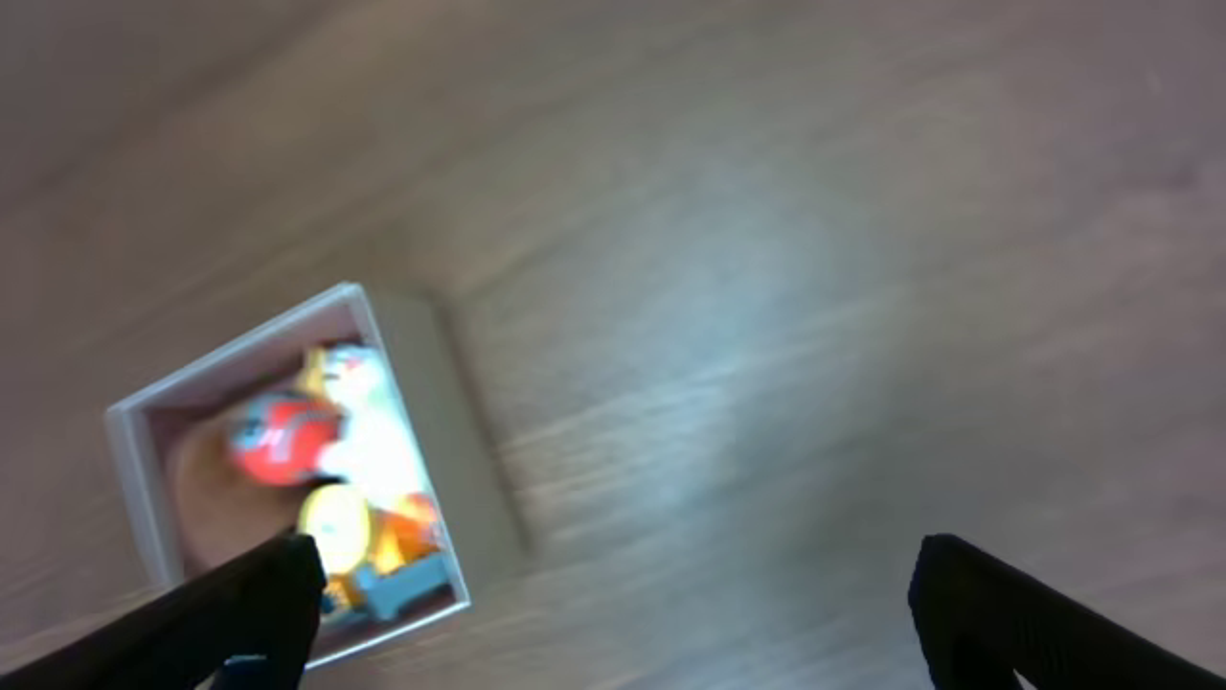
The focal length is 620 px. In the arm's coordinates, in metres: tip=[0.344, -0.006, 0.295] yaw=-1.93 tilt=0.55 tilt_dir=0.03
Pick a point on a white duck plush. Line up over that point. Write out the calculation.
White duck plush: at (372, 459)
Where the gripper would land: (721, 437)
Offset right in the image ~ -0.202 m
Offset up in the image ~ -0.013 m
Image right, in the arm's axes = (cos(yaw), sin(yaw)) = (cos(-1.93), sin(-1.93)) = (-0.352, -0.936)
Image up, in the arm's axes = (-sin(yaw), cos(yaw)) = (0.936, -0.352)
Move = offset right * image right + offset up * image up = -0.202 * (-0.352, -0.936) + (-0.013) * (0.936, -0.352) = (0.059, 0.194) m
Goal = tip + move = (0.344, -0.006) + (0.059, 0.194) = (0.403, 0.188) m
Distance to move = sqrt(0.059**2 + 0.194**2) = 0.203 m
Lined up before moving (within 0.02 m)? 0.203 >= 0.02, so no
